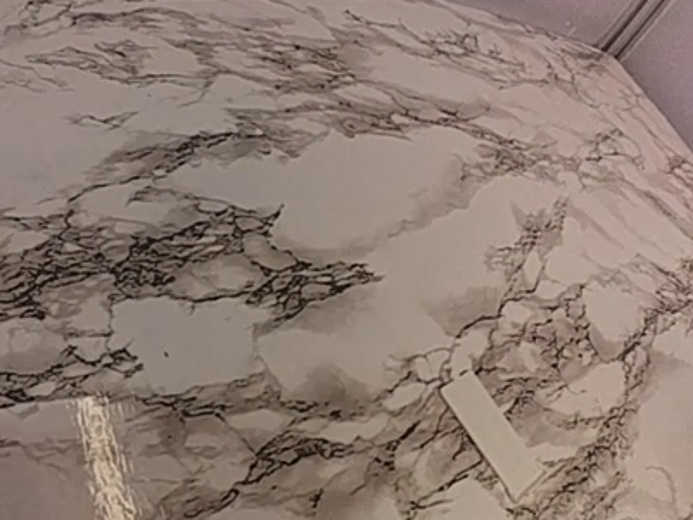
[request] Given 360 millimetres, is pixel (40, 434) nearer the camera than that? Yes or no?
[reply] yes
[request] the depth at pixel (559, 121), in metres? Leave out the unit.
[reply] 0.485
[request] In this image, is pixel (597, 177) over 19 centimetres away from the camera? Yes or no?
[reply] yes
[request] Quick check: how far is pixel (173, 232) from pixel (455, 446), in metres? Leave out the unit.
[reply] 0.151
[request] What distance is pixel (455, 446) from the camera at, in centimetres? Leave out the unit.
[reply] 23.6
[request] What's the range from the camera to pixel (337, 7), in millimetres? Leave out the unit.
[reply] 438
